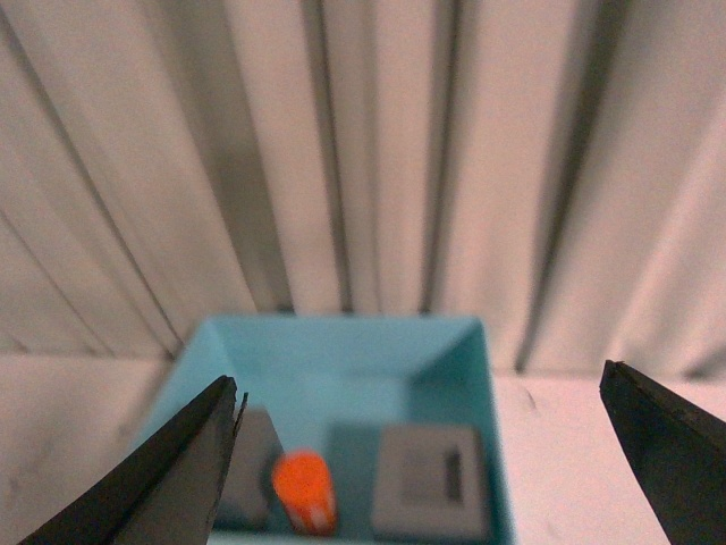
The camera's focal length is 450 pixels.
**Point to a cylinder. If it isn't there, say skip.**
(305, 492)

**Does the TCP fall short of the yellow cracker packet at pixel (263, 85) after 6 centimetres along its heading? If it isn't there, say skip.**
skip

**Point to the rectangular-recess cube, then give the depth in cm. If it isn't there, say skip.**
(431, 480), 35.4 centimetres

